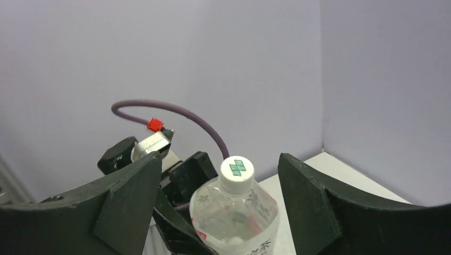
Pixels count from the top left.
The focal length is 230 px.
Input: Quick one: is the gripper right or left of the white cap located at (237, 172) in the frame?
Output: left
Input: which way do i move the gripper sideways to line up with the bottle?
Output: right
